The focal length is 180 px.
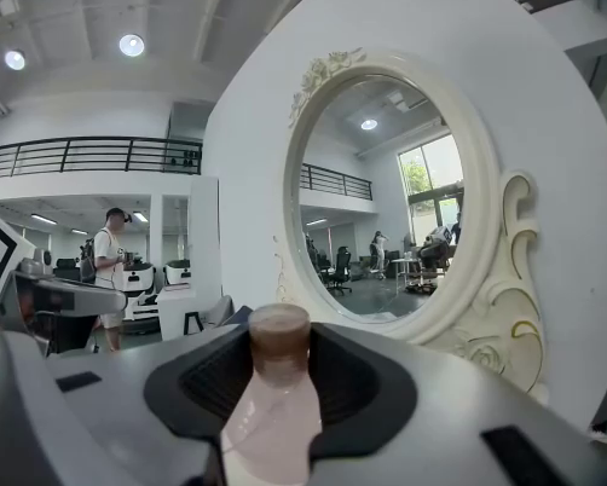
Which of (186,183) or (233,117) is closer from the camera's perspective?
(233,117)

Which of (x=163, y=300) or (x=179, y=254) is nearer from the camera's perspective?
(x=163, y=300)

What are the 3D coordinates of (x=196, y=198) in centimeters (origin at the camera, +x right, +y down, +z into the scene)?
(-99.0, -40.3, 148.9)

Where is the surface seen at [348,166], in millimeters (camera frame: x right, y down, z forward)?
(109, -179, 404)

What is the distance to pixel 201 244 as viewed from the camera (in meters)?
1.49

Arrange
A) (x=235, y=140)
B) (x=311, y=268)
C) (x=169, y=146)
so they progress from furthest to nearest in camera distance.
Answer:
(x=169, y=146) > (x=235, y=140) > (x=311, y=268)

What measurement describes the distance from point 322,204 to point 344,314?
282mm

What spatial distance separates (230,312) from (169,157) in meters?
3.51

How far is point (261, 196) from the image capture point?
761 mm

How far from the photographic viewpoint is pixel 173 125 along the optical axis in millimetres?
3095

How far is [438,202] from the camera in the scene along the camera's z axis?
0.821ft

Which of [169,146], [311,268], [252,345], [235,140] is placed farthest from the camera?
[169,146]

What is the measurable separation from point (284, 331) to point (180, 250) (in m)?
3.85

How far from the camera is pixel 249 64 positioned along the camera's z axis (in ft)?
3.01

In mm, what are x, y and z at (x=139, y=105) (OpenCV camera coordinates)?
(-3592, -3029, 2457)

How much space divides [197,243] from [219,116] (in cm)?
149.0

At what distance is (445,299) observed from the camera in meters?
0.22

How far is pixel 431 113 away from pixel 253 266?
33.20 inches

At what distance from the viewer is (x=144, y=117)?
2.56m

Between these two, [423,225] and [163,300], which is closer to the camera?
[423,225]

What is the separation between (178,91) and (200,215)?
159.48 inches

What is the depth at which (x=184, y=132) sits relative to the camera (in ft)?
10.69

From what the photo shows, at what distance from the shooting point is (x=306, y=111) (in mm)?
439
